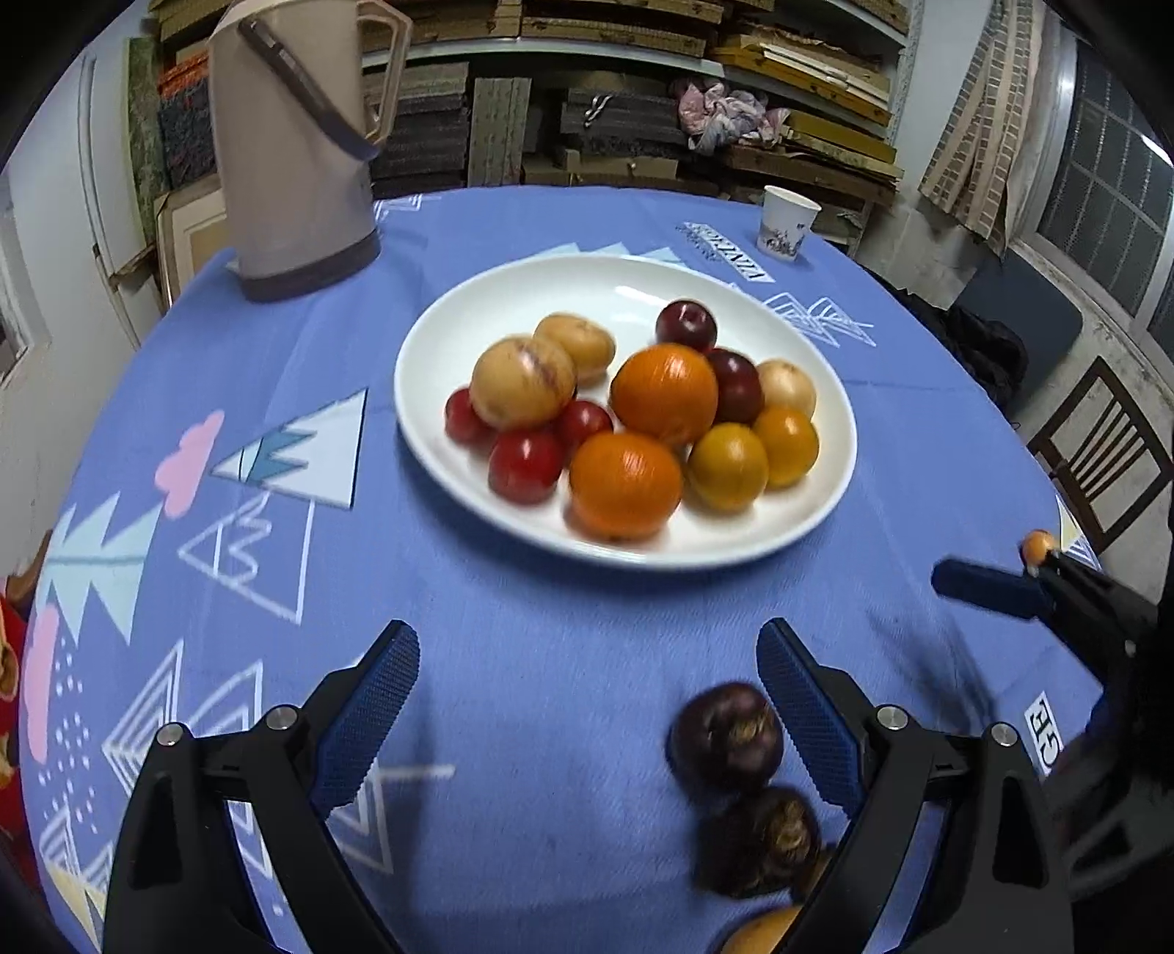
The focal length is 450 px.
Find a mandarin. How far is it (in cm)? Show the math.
Location: (625, 478)
Endpoints: (569, 485), (682, 485)
Span in pixels = 682 - 569 = 113 px
Physical span ≈ 4.4 cm
Distance from the camera = focal length · physical span / span in pixels = 450 · 4.4 / 113 = 17.5 cm
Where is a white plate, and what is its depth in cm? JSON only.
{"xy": [617, 293], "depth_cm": 31.1}
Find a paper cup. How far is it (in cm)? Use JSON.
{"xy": [789, 213], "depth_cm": 41.3}
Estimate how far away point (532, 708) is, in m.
0.156
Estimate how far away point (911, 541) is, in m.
0.220
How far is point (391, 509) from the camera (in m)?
0.202
